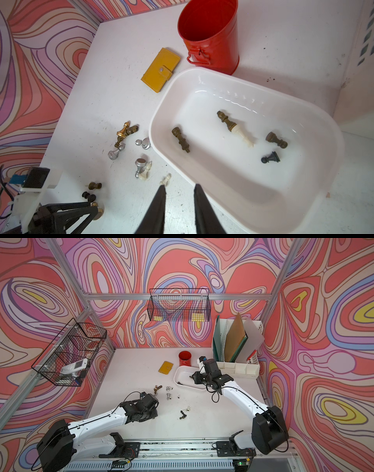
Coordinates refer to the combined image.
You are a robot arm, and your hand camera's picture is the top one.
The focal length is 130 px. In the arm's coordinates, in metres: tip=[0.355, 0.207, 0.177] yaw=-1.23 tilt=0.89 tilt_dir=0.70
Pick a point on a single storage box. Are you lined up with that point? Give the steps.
Single storage box: at (232, 182)
Spot straight below the gripper: (217, 177)
Gap right in the picture ≈ 0.026 m
Gap up in the picture ≈ -0.007 m
Picture right, in the arm's axes = (cos(yaw), sin(yaw)) = (cos(-1.23), sin(-1.23)) = (0.334, -0.942)
Picture up, in the arm's axes = (-sin(yaw), cos(yaw)) = (0.942, 0.334)
Move = gap right × picture right + gap up × picture up = 0.026 × (0.334, -0.942) + (-0.007) × (0.942, 0.334) = (0.002, -0.027) m
Goal = tip + move = (0.355, 0.207) + (0.002, -0.027) = (0.357, 0.180) m
Distance to move = √(0.002² + (-0.027)²) = 0.027 m
Lined up (within 0.02 m)? 0.027 ≥ 0.02, so no
